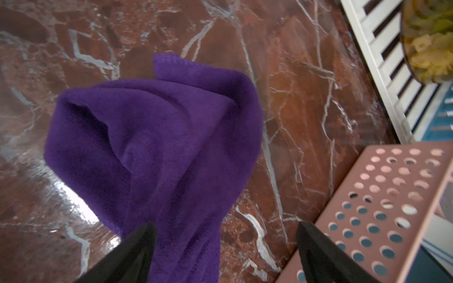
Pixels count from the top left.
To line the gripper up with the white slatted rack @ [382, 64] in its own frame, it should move 22 cm right and 8 cm up.
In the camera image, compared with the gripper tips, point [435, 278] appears lower.
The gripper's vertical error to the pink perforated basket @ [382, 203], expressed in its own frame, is 4 cm down.
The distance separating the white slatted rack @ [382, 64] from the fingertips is 29 cm.
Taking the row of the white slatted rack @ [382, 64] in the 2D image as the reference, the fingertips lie below it.
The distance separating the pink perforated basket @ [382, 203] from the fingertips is 17 cm.
